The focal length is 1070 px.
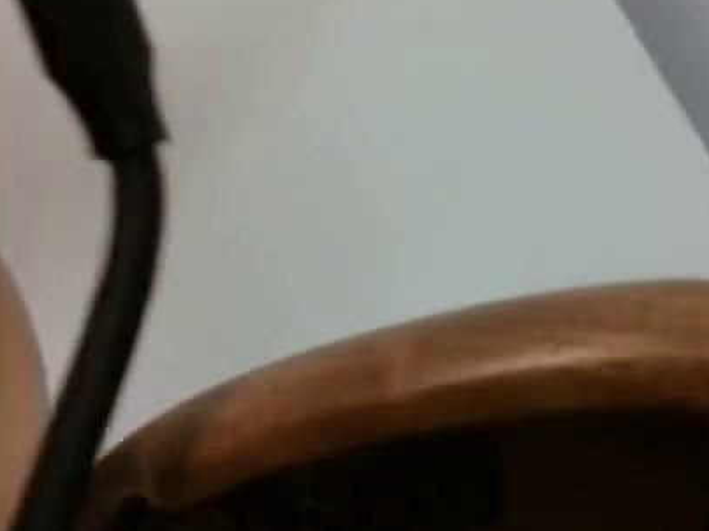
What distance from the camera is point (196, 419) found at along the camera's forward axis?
105 millimetres

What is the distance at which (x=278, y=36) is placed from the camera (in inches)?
16.07

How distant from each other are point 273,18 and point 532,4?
0.463 ft

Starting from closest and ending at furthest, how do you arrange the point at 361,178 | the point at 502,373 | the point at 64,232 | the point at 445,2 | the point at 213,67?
1. the point at 502,373
2. the point at 64,232
3. the point at 213,67
4. the point at 361,178
5. the point at 445,2

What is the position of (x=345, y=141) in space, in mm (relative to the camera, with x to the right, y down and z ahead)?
(-3, -48, 421)

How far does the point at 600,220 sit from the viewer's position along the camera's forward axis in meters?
0.504

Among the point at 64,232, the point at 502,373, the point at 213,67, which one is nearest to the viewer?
the point at 502,373

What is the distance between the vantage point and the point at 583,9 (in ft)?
1.677

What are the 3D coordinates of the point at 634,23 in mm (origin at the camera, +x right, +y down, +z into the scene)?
(149, -129, 568)

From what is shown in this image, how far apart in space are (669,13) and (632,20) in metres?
0.023

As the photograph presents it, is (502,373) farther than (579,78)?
No

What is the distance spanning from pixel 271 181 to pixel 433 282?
0.084 metres

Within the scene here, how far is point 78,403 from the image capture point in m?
0.109

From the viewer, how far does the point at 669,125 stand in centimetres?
54.1

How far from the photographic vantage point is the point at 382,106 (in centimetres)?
43.3

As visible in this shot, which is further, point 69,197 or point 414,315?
point 414,315

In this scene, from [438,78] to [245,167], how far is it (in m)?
0.105

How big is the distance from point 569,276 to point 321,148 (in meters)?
0.142

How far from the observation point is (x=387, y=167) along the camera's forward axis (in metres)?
0.432

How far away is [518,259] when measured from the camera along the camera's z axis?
46.9cm

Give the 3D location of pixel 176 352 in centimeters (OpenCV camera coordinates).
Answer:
(-6.0, 3.0, 37.0)

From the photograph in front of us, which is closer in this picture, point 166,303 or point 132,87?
point 132,87

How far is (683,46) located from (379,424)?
19.93 inches
